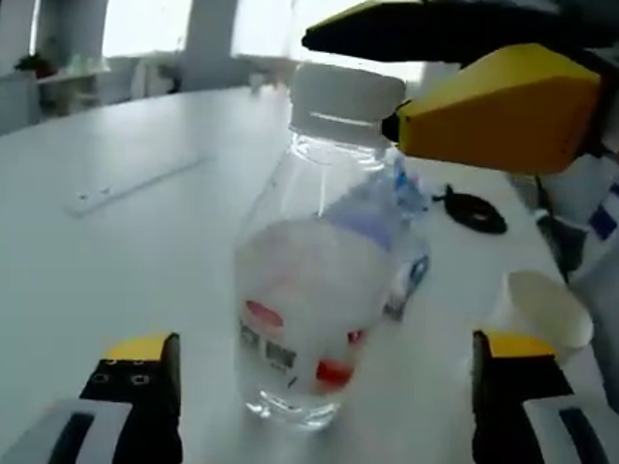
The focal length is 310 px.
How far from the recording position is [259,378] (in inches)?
4.63

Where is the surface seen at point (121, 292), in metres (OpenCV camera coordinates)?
(-0.152, 0.053, 0.217)

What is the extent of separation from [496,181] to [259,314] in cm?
72.9

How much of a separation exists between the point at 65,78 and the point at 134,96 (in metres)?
0.973

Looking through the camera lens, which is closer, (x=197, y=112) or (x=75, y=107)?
(x=197, y=112)

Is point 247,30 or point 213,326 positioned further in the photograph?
point 247,30

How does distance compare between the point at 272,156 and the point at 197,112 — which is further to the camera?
the point at 197,112

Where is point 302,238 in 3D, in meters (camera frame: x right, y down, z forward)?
(-0.002, 0.002, 0.084)

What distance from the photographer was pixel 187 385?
166 millimetres

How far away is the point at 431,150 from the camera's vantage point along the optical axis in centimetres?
6.4

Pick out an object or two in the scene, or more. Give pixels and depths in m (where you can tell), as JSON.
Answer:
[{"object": "paper cup", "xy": [541, 309], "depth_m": 0.143}, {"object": "clear plastic bottle", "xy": [310, 297]}]

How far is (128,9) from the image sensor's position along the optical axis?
2.629m

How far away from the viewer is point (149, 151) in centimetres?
48.5

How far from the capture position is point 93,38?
9.734 feet

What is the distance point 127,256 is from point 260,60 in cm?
271.6

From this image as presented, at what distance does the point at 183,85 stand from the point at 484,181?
10.298 feet

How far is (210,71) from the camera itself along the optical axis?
2.665m

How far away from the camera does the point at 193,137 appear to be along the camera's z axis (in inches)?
23.05
